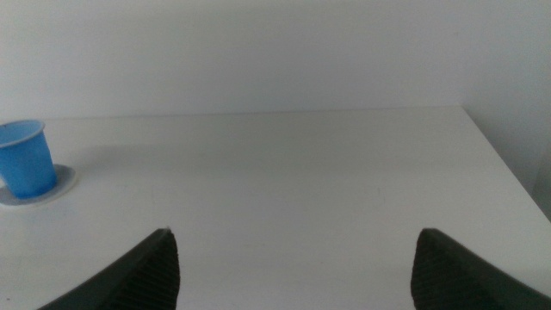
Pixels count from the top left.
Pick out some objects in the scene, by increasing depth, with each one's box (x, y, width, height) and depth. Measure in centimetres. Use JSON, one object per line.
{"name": "blue plastic cup", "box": [0, 120, 57, 79], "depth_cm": 44.7}
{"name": "gray saucer", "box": [0, 164, 77, 45], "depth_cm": 50.7}

